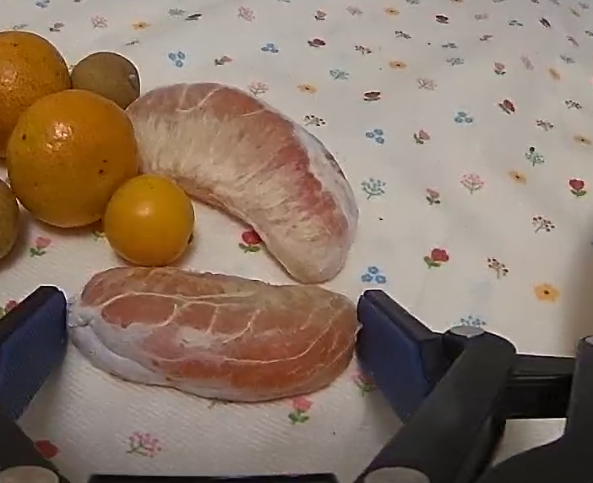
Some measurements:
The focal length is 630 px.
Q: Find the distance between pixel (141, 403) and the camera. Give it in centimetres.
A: 14.7 centimetres
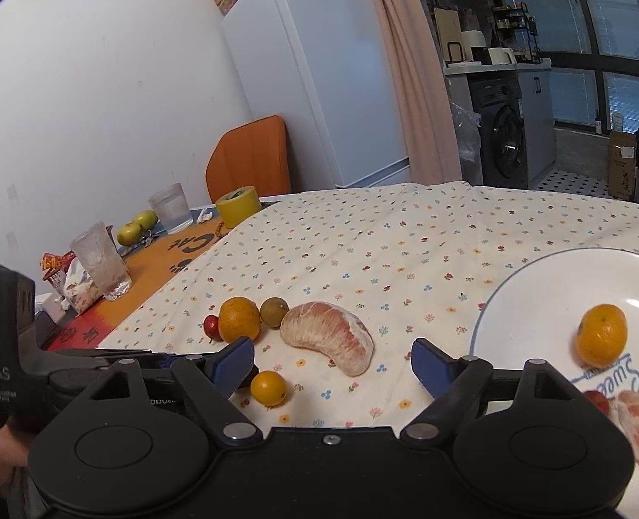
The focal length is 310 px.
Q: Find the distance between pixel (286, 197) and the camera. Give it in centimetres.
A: 61.9 centimetres
